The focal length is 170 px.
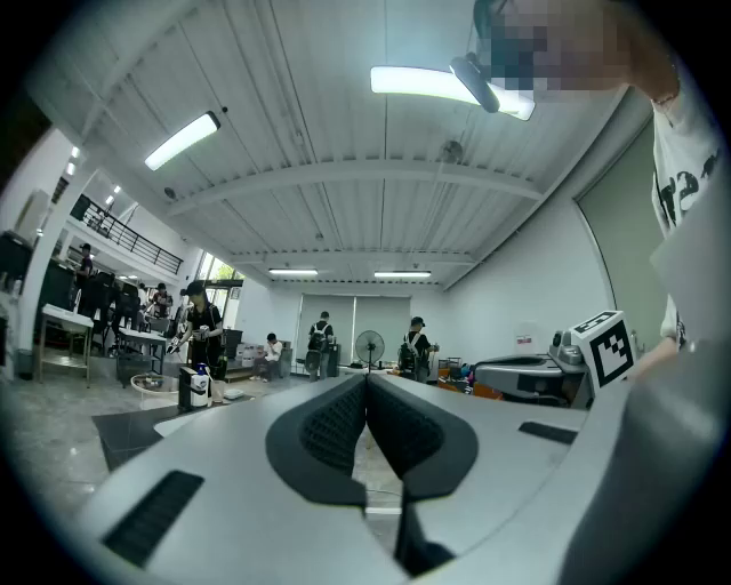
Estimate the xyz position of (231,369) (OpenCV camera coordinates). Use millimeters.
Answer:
(-3343, 2041, 3588)

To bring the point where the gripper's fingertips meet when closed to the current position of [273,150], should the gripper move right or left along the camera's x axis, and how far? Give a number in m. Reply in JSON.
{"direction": "left", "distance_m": 1.009}

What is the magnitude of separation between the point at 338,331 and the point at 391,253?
293.4 centimetres

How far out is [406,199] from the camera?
7.347ft

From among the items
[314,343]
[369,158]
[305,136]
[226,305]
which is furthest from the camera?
[226,305]

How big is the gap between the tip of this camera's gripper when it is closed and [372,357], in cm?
443.8

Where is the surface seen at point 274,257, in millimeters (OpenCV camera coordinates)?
(-2095, -767, 3865)

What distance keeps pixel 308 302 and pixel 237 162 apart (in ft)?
14.008

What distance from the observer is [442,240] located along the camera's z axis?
309.1cm

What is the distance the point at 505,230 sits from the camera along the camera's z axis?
2290mm

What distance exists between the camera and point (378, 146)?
4.985 ft

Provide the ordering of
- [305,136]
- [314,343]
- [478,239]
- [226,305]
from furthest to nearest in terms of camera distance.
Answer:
[226,305]
[314,343]
[478,239]
[305,136]

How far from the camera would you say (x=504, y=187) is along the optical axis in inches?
60.99

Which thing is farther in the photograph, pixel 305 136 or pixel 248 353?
pixel 248 353

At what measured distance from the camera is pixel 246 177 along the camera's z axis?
1.800 metres

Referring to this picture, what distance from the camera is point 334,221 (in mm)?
2742

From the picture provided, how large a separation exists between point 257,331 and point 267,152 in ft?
16.630

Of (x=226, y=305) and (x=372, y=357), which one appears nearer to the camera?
(x=372, y=357)

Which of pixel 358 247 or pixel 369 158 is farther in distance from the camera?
pixel 358 247

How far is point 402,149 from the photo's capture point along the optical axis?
152.4cm

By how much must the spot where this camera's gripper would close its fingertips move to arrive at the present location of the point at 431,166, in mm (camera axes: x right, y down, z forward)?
(745, -1411, 1493)

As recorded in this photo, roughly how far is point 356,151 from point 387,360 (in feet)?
16.407

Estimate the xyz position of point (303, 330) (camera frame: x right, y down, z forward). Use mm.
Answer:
(-1847, 1281, 5190)

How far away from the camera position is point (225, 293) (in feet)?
17.257

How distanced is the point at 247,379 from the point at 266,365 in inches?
24.95

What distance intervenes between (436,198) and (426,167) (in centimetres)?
64.3

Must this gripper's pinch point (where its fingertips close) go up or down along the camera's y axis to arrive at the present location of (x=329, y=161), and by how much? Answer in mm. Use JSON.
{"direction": "up", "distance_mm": 1526}
